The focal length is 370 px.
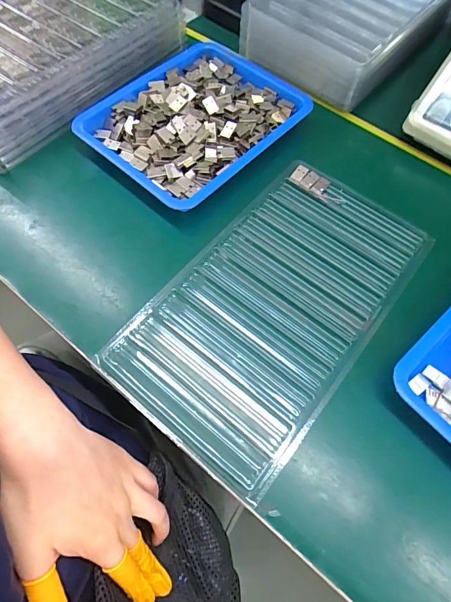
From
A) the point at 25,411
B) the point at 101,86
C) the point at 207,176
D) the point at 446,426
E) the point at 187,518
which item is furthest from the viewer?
the point at 101,86

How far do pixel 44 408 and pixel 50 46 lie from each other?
0.38 meters

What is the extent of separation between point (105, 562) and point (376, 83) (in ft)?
1.76

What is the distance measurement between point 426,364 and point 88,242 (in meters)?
0.34

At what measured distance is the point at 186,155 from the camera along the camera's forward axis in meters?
0.38

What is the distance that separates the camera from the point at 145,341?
304 millimetres

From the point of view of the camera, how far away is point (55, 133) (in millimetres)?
403

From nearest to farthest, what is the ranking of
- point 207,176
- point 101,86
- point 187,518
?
1. point 187,518
2. point 207,176
3. point 101,86

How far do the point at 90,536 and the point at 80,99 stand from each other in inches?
16.41

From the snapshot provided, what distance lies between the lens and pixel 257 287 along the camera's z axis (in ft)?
1.09

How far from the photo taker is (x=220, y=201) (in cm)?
36.7

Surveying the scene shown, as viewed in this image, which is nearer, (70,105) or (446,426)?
(446,426)

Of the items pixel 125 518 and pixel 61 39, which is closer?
pixel 125 518

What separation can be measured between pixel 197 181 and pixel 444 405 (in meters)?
0.29

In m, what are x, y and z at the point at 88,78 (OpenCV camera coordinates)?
(-0.153, -0.250, 0.413)

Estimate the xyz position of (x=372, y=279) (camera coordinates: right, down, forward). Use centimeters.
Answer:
(13.4, -2.0, 33.5)

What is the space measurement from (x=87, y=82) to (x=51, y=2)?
0.390 ft

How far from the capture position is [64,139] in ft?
1.32

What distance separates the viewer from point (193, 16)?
1.678ft

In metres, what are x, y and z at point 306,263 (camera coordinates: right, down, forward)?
(0.076, -0.035, 0.346)

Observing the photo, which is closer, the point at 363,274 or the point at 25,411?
the point at 25,411

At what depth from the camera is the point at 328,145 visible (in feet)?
1.35

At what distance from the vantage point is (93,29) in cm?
40.7
